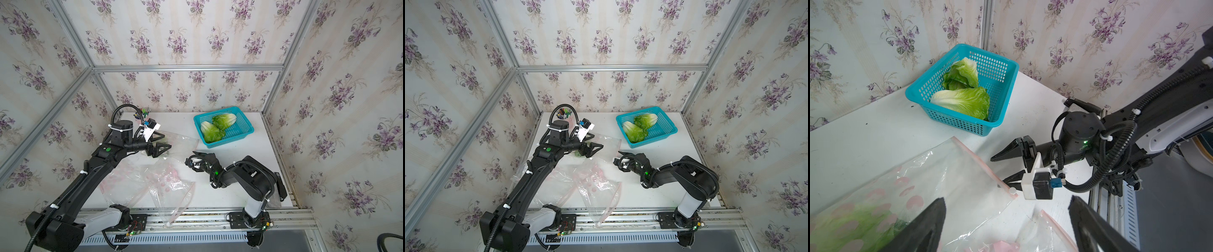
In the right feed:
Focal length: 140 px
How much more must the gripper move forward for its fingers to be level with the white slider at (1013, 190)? 15.9 centimeters
